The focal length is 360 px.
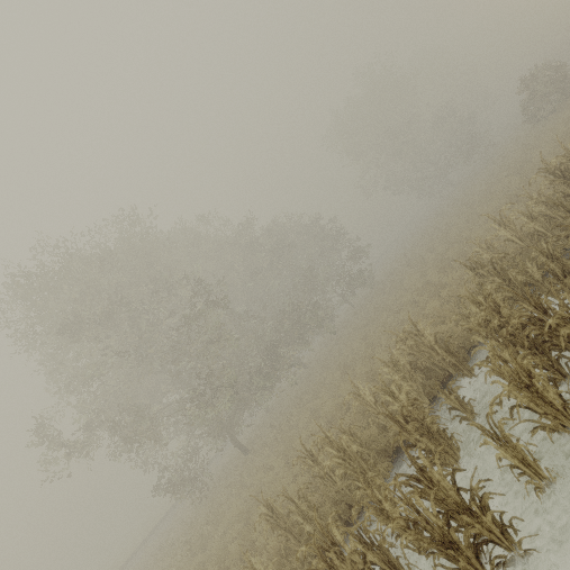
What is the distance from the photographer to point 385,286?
30.4 meters

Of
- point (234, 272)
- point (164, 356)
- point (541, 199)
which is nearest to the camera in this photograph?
point (541, 199)

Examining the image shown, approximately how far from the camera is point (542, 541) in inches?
193

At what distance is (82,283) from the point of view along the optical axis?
18310 mm

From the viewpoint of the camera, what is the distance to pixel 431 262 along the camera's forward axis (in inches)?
825

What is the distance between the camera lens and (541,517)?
5119 mm

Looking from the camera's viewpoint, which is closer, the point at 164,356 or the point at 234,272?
the point at 164,356

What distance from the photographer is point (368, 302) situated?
29.4 metres

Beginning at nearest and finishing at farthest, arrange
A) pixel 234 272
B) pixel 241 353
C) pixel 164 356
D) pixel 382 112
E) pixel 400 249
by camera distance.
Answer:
pixel 164 356
pixel 241 353
pixel 234 272
pixel 382 112
pixel 400 249

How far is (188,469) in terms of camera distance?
23.5 meters

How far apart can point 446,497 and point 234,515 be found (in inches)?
475

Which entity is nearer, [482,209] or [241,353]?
[482,209]

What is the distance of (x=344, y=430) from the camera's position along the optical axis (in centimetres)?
879

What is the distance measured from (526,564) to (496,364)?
98.5 inches

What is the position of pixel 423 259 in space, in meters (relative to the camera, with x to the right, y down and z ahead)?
(9.28, -1.75, 24.81)

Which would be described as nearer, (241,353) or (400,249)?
(241,353)

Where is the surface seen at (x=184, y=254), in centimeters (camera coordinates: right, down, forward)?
(-727, -218, 2560)

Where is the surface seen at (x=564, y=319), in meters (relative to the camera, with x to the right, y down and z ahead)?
(4.35, 0.55, 5.83)

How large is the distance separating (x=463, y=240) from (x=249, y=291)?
16017 mm
